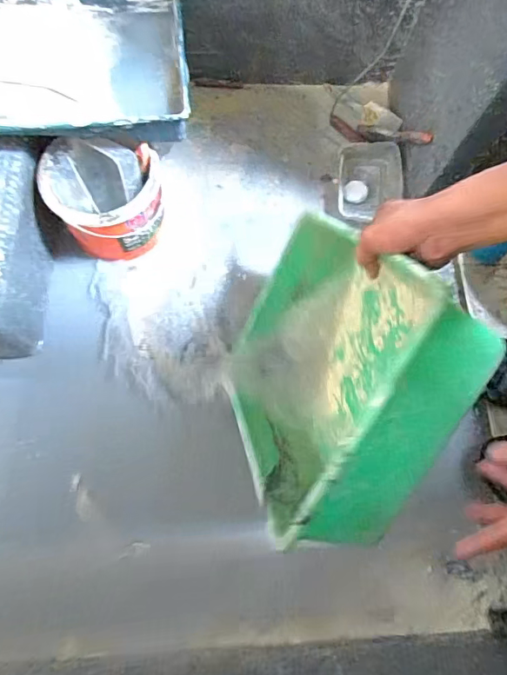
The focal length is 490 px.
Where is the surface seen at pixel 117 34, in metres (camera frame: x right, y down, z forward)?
(-0.235, -0.529, 0.776)

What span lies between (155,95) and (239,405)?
0.507 metres

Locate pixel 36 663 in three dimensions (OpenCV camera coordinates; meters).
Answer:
(-0.293, 0.428, 0.738)

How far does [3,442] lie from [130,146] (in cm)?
65.5

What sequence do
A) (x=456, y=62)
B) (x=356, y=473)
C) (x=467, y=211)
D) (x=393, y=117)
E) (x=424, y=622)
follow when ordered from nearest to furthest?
1. (x=467, y=211)
2. (x=356, y=473)
3. (x=456, y=62)
4. (x=424, y=622)
5. (x=393, y=117)

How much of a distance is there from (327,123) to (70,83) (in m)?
0.555

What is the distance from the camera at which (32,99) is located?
0.713m

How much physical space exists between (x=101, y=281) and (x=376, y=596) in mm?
704

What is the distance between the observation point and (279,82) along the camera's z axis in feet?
3.399

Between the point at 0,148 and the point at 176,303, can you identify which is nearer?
the point at 0,148

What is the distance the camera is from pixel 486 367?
0.470 m

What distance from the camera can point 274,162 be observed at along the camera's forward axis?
993 mm

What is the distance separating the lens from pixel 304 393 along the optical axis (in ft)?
2.481

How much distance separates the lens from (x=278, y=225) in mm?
982

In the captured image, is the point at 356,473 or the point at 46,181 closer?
the point at 356,473

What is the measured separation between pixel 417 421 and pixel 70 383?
81.3cm

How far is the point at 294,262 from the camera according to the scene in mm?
740

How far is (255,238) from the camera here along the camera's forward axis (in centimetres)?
98.5

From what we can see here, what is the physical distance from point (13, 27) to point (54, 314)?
49.2 cm

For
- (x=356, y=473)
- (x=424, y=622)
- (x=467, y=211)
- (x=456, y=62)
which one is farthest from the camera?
(x=424, y=622)

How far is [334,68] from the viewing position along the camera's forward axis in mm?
988

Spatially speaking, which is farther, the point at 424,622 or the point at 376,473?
the point at 424,622

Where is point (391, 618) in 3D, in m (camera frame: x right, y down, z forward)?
(0.212, 0.415, 0.811)
